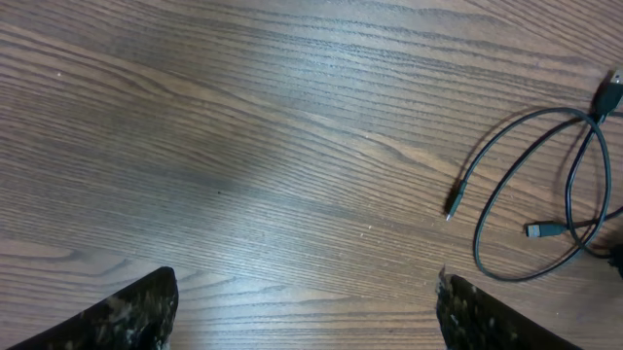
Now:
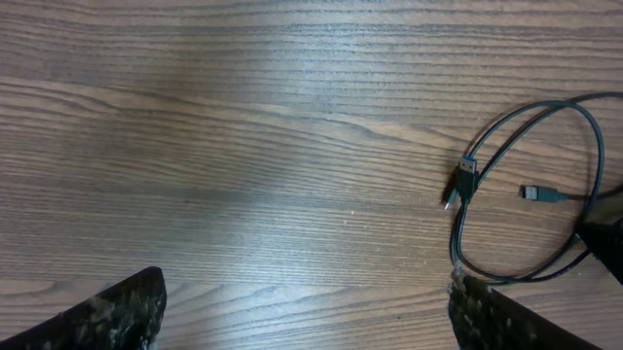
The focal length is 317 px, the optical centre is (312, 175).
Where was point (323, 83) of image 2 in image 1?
[368, 103]
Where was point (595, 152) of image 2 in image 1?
[591, 205]
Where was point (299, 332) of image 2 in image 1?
[297, 333]
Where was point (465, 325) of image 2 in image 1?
on the gripper
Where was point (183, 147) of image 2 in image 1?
[227, 140]
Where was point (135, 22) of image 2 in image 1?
[208, 16]
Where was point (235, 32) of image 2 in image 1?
[298, 42]
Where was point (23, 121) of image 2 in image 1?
[80, 90]
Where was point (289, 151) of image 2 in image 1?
[324, 160]
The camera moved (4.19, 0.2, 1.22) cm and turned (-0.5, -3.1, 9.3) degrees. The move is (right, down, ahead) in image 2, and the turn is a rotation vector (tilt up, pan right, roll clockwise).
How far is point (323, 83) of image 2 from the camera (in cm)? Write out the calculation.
In image 1: (368, 103)
Lens distortion: small
Corrected for the turn = (368, 103) rotated by (0.5, 3.1, -9.3) degrees = (373, 90)
Parallax in x = 373 - 323 = 50 px
Pixels from centre = 373 - 312 = 61 px
Depth = (focal length * move right - pixels from centre * move ahead) / parallax = (317 * 4.19 - 61 * 1.22) / 50 = (1328.23 - 74.42) / 50 = 1253.81 / 50 = 25.1 cm
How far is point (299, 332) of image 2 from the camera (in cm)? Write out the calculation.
In image 1: (297, 333)
Lens distortion: small
Corrected for the turn = (297, 333) rotated by (0.5, 3.1, -9.3) degrees = (340, 329)
Parallax in x = 340 - 299 = 41 px
Pixels from centre = 340 - 312 = 28 px
Depth = (focal length * move right - pixels from centre * move ahead) / parallax = (317 * 4.19 - 28 * 1.22) / 41 = (1328.23 - 34.16) / 41 = 1294.07 / 41 = 31.6 cm
